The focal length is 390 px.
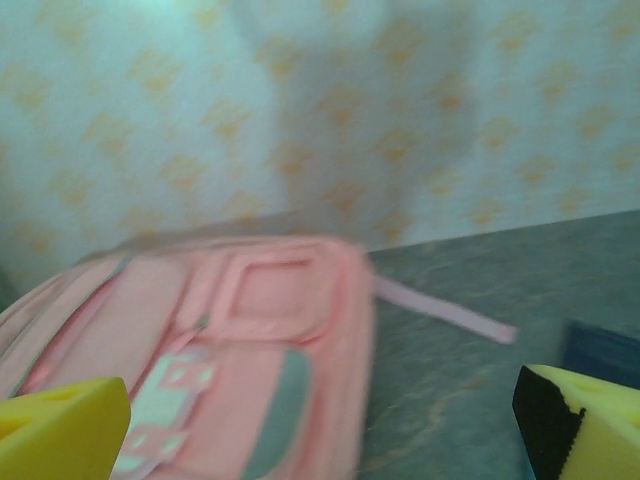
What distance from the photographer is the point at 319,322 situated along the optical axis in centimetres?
35.6

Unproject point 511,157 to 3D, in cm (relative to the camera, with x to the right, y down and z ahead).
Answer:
(28.1, -12.0, 56.0)

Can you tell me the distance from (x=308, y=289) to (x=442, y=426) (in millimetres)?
178

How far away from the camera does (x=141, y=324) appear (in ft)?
1.300

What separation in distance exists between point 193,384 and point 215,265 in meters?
0.141

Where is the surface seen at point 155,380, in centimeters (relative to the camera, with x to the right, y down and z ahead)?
(-14.1, 12.3, 34.5)

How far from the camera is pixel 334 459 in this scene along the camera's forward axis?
0.274 metres

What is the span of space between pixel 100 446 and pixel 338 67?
46.7 centimetres

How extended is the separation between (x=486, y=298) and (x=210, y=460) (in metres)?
0.374

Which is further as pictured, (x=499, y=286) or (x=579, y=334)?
(x=499, y=286)

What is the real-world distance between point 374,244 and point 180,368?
13.79 inches

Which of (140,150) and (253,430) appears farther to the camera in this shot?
(140,150)

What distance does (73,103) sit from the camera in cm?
45.3

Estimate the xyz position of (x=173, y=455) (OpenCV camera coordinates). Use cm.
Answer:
(-10.2, 15.5, 28.1)

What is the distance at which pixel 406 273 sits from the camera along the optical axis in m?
0.553

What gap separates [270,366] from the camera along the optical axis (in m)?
0.336

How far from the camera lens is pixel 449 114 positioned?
516 mm

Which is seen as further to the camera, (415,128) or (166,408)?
(415,128)

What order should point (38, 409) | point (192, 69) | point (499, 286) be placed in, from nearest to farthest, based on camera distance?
point (38, 409), point (192, 69), point (499, 286)

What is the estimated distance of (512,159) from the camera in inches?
22.11

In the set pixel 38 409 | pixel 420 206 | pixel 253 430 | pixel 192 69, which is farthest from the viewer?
pixel 420 206

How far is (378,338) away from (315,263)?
0.128 m

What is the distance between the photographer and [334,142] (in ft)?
1.693
